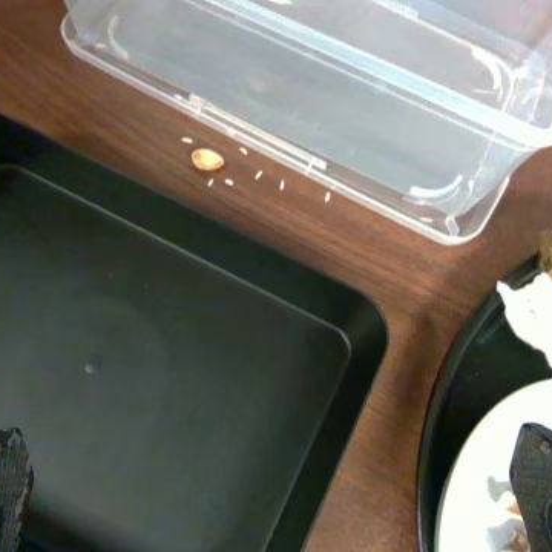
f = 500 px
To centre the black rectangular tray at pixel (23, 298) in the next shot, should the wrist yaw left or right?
Left
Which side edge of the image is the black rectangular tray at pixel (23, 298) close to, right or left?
Left
